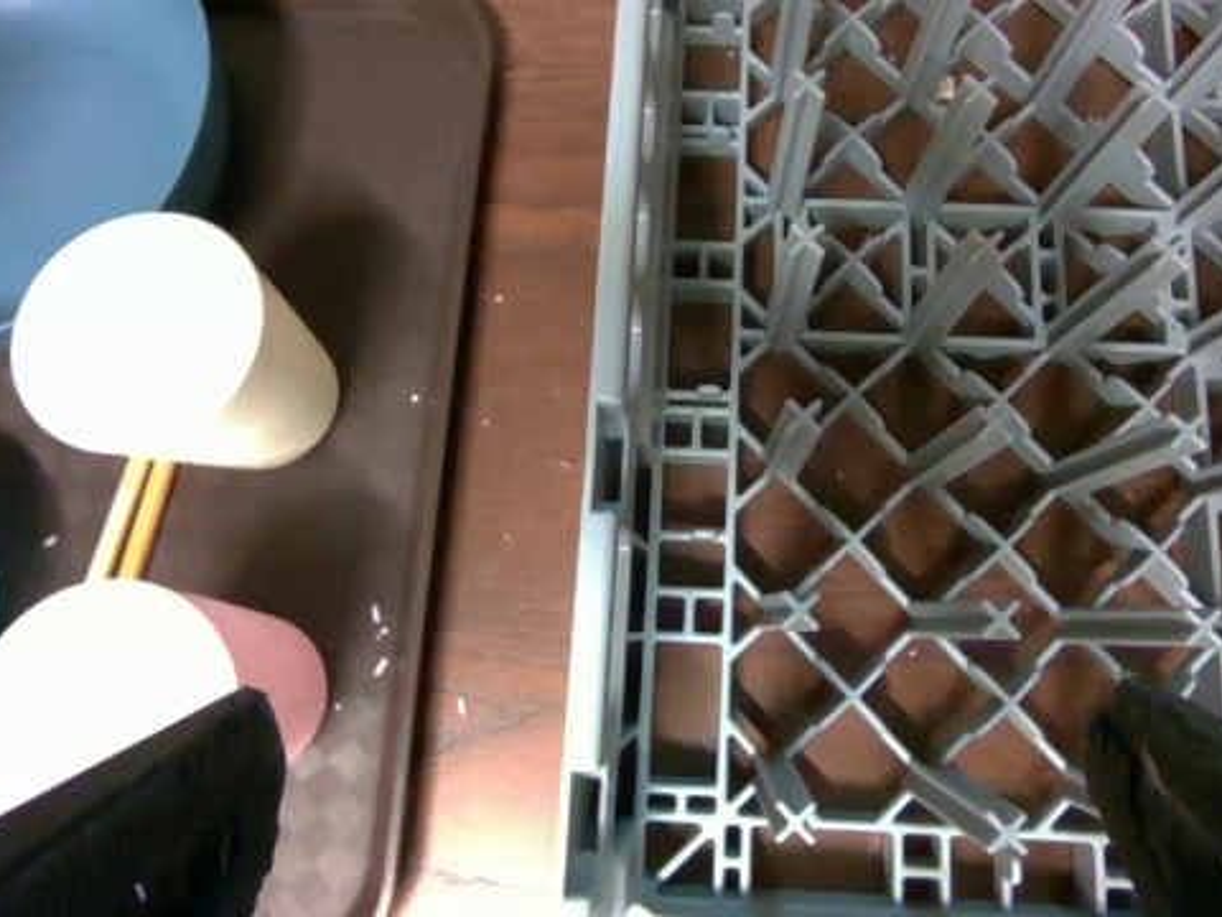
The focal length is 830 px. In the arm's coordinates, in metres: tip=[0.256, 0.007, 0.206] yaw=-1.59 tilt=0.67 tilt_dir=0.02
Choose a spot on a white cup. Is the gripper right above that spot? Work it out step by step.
White cup: at (169, 360)
Where the gripper would land: (693, 690)
Error right in the image ≈ -0.154 m
Error up in the image ≈ 0.095 m
Image right, in the arm's axes = (cos(yaw), sin(yaw)) = (cos(-1.59), sin(-1.59)) = (-0.019, -1.000)
Image up, in the arm's axes = (-sin(yaw), cos(yaw)) = (1.000, -0.019)
Move = error right * image right + error up * image up = -0.154 * (-0.019, -1.000) + 0.095 * (1.000, -0.019) = (0.098, 0.152) m
Goal = tip + move = (0.256, 0.007) + (0.098, 0.152) = (0.354, 0.159) m
Length of the move = sqrt(0.098^2 + 0.152^2) = 0.181 m
Lined up (within 0.02 m)? 0.181 >= 0.02, so no
